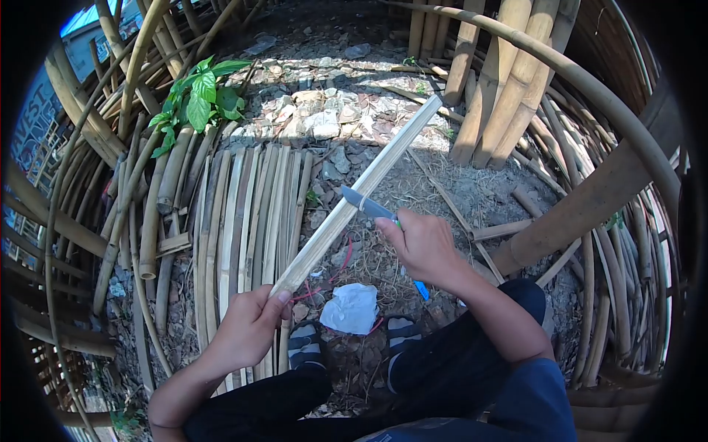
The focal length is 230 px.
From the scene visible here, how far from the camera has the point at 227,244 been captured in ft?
2.12

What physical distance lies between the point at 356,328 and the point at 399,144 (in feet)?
1.74

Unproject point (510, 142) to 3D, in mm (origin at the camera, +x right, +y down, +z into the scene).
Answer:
(624, -327, 682)

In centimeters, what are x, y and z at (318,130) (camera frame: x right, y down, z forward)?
(-13.8, -42.5, 93.2)

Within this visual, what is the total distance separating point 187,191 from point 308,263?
0.81 meters

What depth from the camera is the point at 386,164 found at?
283 mm

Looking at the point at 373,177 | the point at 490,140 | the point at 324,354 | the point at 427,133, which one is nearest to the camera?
the point at 373,177

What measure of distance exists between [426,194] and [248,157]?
0.68 metres

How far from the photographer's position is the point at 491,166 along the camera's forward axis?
819 mm

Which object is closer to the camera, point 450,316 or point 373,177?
point 373,177

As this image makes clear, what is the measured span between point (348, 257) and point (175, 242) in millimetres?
618

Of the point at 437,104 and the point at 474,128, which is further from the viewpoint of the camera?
the point at 474,128

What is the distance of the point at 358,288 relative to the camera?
642 mm

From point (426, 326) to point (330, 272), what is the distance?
35.2 cm

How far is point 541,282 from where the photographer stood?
567 mm

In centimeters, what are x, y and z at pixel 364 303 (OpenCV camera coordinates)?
(4.3, 23.0, 65.1)

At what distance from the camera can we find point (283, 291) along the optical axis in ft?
0.83

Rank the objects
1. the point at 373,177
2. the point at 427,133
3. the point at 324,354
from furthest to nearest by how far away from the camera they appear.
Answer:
the point at 427,133 > the point at 324,354 > the point at 373,177

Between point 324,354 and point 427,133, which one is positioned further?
point 427,133

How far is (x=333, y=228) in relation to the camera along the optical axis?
272 millimetres

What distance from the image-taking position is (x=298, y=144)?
0.92 m

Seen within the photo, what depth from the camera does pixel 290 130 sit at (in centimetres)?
93.6

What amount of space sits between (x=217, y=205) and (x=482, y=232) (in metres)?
0.88
